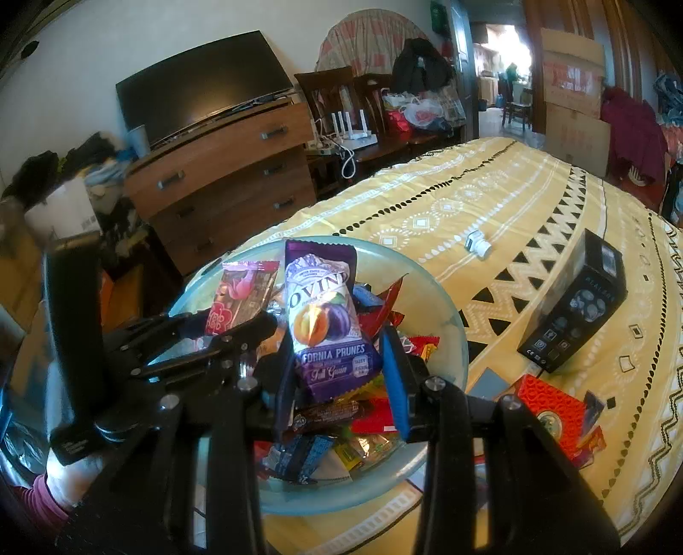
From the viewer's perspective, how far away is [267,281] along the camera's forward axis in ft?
0.62

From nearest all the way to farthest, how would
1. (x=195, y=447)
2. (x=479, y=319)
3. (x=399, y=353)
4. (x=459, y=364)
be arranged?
(x=195, y=447) < (x=399, y=353) < (x=459, y=364) < (x=479, y=319)

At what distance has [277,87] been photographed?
1.08 metres

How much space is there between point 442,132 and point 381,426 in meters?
1.86

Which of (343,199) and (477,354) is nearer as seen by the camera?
(477,354)

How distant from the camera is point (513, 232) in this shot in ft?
1.62

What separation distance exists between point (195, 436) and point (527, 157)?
1.22m

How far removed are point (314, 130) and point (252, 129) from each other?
627 millimetres

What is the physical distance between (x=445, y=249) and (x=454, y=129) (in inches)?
67.01

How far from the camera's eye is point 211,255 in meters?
1.15

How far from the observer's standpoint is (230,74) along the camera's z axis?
0.97 meters

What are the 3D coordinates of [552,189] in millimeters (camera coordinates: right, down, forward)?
(699, -265, 602)

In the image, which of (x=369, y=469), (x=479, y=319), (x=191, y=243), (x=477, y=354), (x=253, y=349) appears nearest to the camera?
(x=253, y=349)

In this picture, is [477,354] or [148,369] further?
[477,354]

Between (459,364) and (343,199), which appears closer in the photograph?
(459,364)

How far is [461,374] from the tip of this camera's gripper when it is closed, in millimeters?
144

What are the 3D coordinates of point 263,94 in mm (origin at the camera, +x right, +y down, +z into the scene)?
(-365, -882, 1058)

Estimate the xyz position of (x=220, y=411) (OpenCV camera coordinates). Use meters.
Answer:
(-0.034, 0.041, 0.064)

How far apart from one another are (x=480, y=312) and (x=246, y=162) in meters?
0.95

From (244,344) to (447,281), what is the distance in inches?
14.77

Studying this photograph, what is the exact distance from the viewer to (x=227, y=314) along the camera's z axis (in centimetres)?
18.3

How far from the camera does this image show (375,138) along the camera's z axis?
4.798ft

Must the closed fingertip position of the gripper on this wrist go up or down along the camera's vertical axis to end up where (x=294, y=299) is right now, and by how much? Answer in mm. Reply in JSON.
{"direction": "up", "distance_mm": 24}

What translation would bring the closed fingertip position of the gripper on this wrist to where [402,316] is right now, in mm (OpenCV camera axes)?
(74, 15, 160)

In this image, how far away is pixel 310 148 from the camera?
1334mm

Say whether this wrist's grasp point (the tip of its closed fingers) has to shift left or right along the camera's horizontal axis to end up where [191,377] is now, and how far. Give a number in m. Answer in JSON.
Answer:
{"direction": "left", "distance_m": 0.076}

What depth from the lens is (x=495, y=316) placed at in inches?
14.27
